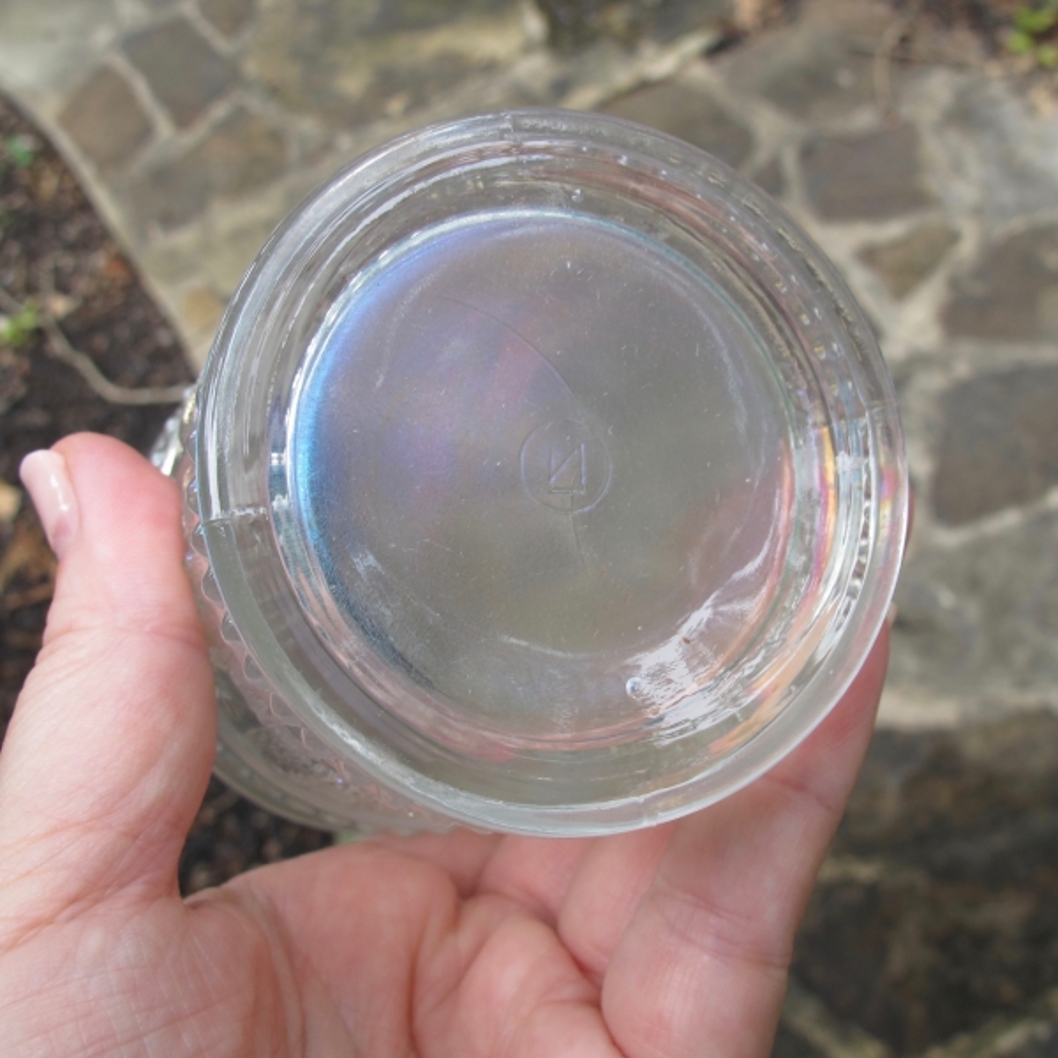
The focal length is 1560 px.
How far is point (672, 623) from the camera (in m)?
0.166
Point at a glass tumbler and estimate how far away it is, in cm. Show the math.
Pixel: (533, 487)
Opposite edges: (253, 794), (782, 212)
Apparent size = √((782 - 253)² + (794 - 212)²) = 786 px
Physical size ≈ 8.3 cm
Distance = focal length · physical size / apparent size = 1560 · 8.3 / 786 = 16.5 cm
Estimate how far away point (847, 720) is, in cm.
17.1
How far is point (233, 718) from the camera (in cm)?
17.0
